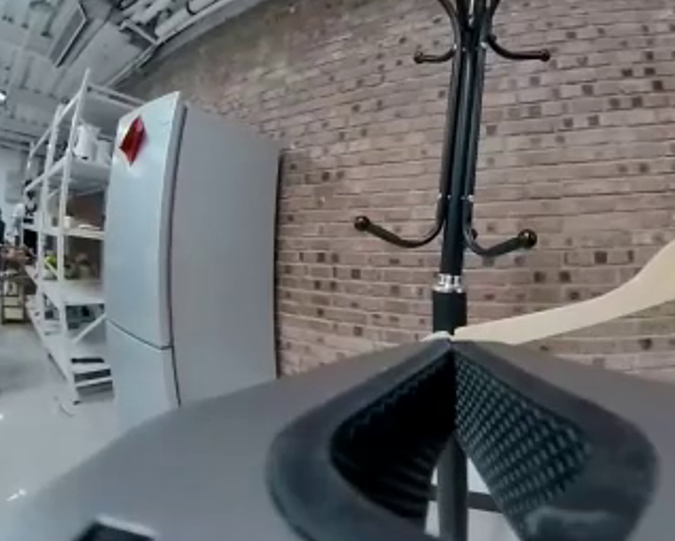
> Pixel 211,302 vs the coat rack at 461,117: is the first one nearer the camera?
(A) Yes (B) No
B
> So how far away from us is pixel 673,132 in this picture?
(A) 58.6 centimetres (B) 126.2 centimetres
A
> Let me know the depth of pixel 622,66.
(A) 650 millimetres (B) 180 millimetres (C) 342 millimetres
A
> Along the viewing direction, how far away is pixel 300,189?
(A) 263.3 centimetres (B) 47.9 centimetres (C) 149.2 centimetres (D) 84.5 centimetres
C
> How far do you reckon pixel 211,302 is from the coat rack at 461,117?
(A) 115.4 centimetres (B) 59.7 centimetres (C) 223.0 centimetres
A
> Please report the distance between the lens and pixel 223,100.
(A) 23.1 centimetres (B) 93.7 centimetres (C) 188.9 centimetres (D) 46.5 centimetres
C
